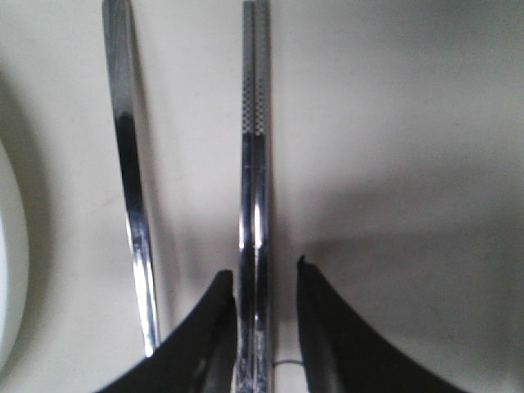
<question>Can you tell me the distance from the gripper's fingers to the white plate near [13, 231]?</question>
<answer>Around 89 millimeters to the white plate near [13, 231].</answer>
